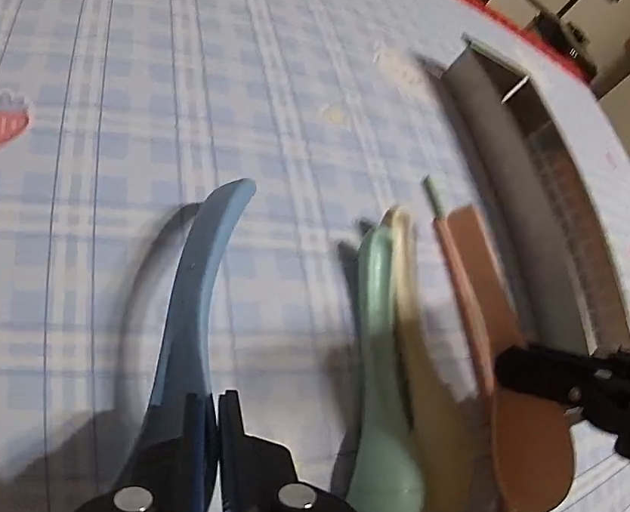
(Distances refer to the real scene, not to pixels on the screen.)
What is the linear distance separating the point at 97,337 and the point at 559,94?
637 millimetres

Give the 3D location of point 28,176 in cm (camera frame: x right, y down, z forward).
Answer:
(-10.7, -3.3, 15.2)

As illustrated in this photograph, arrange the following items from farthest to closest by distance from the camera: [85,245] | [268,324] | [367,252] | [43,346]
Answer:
[367,252]
[268,324]
[85,245]
[43,346]

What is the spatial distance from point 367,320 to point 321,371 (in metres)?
0.03

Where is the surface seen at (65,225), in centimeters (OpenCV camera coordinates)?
(-9.0, -1.3, 15.2)

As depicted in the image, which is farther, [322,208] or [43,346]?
[322,208]

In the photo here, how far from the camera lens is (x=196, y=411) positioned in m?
0.10

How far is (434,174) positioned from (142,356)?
0.21 meters

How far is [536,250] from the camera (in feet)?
0.91

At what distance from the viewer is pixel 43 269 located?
141mm

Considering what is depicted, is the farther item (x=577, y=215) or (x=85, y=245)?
(x=577, y=215)

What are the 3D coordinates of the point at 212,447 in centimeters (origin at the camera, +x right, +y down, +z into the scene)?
(-2.4, 4.7, 10.5)

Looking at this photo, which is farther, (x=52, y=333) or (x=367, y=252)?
(x=367, y=252)

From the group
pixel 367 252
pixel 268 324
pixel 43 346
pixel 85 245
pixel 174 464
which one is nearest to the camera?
pixel 174 464

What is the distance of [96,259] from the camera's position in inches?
6.01

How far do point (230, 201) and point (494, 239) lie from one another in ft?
0.64

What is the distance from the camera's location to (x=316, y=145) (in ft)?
0.78

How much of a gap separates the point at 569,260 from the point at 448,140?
0.381ft

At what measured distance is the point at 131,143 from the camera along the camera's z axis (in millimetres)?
182

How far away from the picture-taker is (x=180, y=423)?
4.18 inches

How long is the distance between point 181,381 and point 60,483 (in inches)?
2.20

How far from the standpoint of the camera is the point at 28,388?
4.80 inches

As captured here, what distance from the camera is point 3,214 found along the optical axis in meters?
0.14
